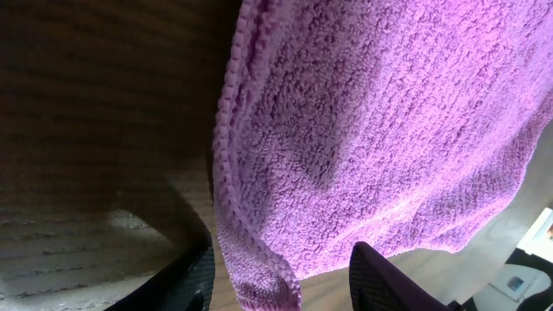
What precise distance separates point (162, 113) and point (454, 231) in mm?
233

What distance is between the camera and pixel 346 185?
4.78 inches

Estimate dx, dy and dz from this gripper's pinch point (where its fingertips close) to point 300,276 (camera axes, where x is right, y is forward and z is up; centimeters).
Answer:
(1.1, 3.5, -2.2)

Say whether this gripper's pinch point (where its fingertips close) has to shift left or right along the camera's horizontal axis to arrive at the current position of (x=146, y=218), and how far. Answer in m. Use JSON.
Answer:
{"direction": "left", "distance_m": 0.037}

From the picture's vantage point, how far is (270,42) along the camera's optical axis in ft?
0.246

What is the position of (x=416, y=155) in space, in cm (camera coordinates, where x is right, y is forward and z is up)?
(7.3, 14.7, 0.0)

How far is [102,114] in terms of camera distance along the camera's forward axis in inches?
2.41

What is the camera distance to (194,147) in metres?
0.078

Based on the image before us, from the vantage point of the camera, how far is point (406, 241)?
0.181 m

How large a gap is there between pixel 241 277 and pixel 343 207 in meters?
0.056

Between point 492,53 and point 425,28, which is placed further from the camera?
point 492,53

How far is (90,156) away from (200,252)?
4.1 cm

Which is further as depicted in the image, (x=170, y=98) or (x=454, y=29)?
(x=454, y=29)

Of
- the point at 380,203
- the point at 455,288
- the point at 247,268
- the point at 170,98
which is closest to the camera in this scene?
the point at 170,98

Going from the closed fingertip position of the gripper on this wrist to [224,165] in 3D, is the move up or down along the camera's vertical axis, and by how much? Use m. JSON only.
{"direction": "up", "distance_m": 0.031}

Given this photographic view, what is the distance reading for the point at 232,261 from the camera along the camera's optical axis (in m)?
0.090

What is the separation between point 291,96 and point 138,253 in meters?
0.066

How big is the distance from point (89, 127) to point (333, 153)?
0.257 ft

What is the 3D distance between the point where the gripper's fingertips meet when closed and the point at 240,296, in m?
0.020

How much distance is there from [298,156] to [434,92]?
0.255 feet

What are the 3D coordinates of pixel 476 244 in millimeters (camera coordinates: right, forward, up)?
(277, 389, -123)

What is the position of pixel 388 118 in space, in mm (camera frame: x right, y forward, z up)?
(46, 118, 16)

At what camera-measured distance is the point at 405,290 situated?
0.062 m

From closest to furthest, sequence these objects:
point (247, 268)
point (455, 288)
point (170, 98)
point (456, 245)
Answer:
point (170, 98) < point (247, 268) < point (456, 245) < point (455, 288)

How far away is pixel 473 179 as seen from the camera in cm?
20.9

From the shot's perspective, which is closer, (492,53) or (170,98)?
(170,98)

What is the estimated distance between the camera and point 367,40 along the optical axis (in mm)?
92
